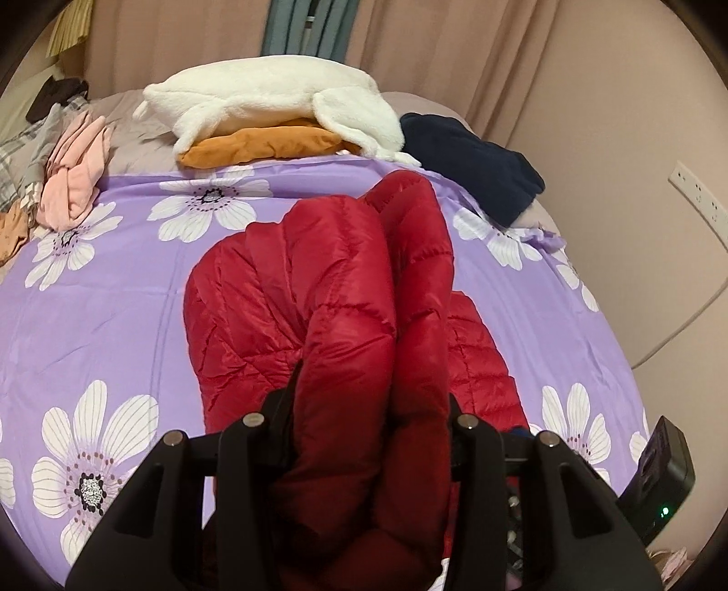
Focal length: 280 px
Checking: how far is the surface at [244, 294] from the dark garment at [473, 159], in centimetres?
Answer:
54.8
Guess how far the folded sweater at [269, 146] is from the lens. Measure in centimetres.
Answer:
42.9
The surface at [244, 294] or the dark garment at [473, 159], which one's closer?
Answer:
surface at [244, 294]
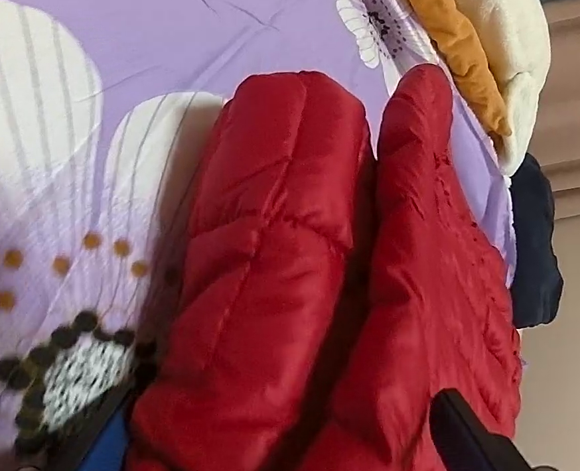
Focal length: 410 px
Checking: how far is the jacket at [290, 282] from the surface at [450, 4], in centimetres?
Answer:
49.8
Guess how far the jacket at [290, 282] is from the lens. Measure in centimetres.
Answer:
10.8
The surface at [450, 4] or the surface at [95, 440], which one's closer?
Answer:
surface at [95, 440]
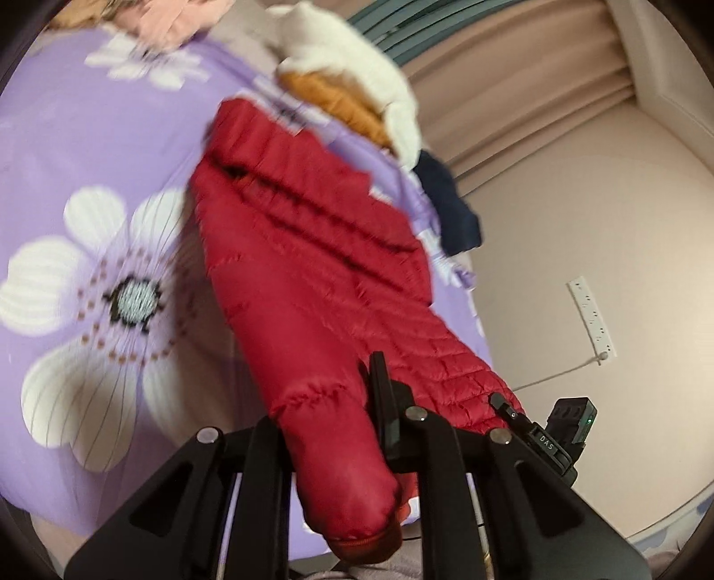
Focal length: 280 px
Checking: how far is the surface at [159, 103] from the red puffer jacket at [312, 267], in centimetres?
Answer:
33.5
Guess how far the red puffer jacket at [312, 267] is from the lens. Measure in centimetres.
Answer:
30.9
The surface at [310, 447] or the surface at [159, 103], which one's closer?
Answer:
surface at [310, 447]
